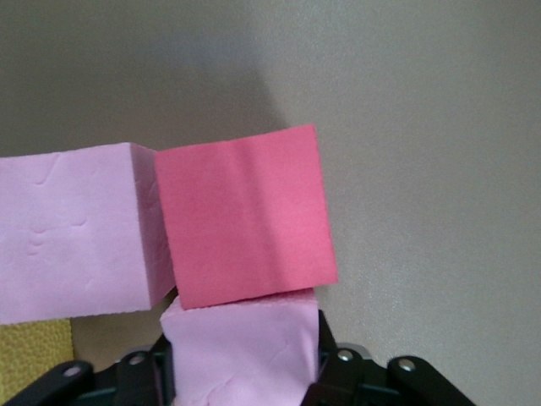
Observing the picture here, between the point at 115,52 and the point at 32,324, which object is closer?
the point at 32,324

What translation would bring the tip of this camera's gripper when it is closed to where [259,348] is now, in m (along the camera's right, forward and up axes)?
(0.006, -0.045, 0.007)

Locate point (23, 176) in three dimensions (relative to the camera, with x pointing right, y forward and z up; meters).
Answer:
(-0.087, 0.113, 0.010)

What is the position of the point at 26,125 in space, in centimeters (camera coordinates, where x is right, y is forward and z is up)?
(-13.5, 17.8, 4.3)

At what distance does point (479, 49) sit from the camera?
16.8cm

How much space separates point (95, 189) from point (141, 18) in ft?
0.364

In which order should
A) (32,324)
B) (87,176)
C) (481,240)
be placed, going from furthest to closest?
(481,240) → (32,324) → (87,176)

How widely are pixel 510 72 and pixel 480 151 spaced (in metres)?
0.043

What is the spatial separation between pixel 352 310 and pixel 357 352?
6.5 centimetres

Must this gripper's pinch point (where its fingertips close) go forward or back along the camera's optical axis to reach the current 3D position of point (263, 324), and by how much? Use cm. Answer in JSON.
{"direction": "back", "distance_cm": 4.6}

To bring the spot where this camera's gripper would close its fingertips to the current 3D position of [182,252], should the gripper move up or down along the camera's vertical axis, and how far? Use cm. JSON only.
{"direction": "up", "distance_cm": 4.3}

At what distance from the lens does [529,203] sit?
172 mm

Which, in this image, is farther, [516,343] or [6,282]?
[516,343]

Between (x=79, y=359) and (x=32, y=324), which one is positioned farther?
(x=79, y=359)

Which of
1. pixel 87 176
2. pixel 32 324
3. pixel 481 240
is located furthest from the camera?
pixel 481 240

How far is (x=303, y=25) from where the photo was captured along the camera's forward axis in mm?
170

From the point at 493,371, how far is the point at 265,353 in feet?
0.467

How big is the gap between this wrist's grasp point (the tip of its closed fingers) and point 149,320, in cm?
6.1

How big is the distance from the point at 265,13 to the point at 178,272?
13.9 cm

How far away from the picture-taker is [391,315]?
178 mm

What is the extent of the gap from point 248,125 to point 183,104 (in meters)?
0.036

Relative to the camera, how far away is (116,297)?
0.116 m

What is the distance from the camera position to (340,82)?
0.561ft

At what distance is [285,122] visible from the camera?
173mm

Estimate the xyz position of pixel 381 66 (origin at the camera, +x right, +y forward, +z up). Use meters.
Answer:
(0.057, 0.170, 0.072)

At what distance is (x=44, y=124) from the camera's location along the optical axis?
17.8 centimetres

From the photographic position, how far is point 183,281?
4.55 inches
